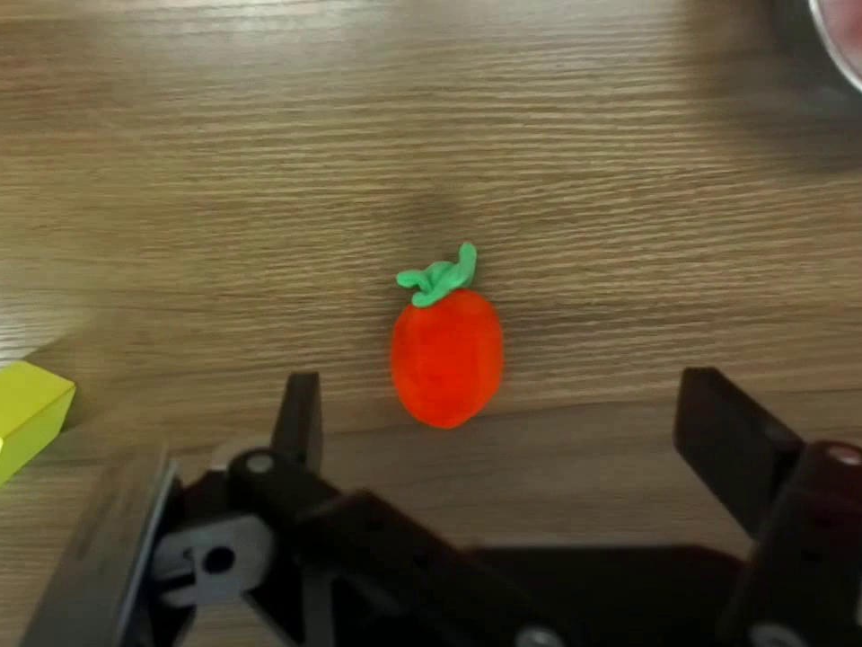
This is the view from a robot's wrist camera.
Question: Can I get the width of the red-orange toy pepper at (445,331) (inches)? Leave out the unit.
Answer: 1.7

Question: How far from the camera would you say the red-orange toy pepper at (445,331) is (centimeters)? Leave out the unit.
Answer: 24.8

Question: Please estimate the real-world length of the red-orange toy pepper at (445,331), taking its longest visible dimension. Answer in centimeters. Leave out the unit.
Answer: 6.4

